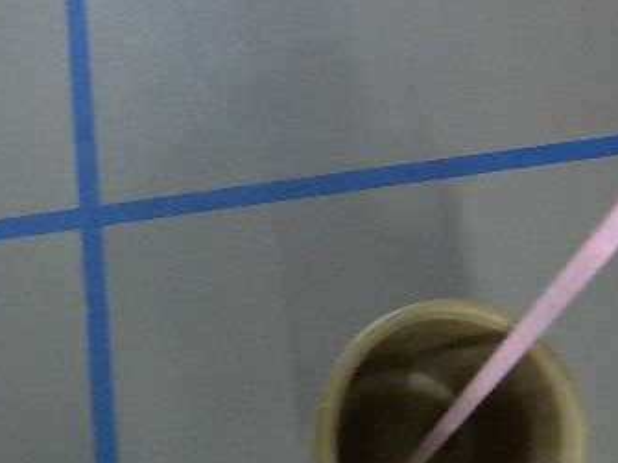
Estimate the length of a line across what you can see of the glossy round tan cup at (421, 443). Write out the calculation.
Actual span ≈ 8.0 cm
Edges: (312, 443), (587, 443)
Apparent span = 587 - 312 = 275 px
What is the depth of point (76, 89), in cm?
41.4
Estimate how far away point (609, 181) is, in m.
0.407
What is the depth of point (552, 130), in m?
0.414
